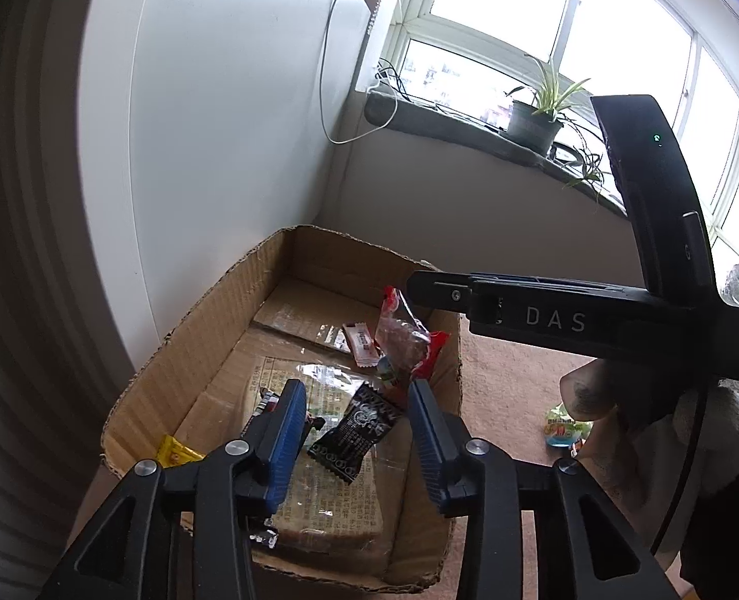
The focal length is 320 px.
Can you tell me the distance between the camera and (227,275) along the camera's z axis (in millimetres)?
209

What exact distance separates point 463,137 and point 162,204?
0.657 meters

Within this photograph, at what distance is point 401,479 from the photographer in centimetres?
18.7

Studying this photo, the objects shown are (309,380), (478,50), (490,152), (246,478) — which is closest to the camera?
(246,478)

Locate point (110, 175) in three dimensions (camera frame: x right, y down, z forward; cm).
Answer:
(-12.4, -6.1, 10.5)

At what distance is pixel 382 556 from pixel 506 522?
0.458ft

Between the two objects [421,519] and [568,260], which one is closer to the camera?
[421,519]

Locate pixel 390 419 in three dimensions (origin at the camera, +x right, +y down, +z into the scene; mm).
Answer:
(13, 69, 175)

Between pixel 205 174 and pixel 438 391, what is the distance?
0.244 meters

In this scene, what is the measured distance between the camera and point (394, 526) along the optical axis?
159mm

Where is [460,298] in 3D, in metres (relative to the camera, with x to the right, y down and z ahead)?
(0.042, -0.001, 0.141)

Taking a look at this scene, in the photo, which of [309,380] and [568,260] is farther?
[568,260]

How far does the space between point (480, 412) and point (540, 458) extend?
0.075m

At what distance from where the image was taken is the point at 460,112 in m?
1.221

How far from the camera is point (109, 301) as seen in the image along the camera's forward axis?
130mm

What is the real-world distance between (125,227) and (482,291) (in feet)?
0.584

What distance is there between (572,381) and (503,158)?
26.58 inches

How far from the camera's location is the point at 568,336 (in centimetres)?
8.4

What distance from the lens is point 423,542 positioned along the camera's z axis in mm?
124

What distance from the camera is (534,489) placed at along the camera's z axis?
62 millimetres

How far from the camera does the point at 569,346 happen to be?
3.31 inches

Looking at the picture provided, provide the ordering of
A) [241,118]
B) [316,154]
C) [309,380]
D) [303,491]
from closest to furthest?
[303,491] → [309,380] → [241,118] → [316,154]

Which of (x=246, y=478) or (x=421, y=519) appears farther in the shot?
(x=421, y=519)
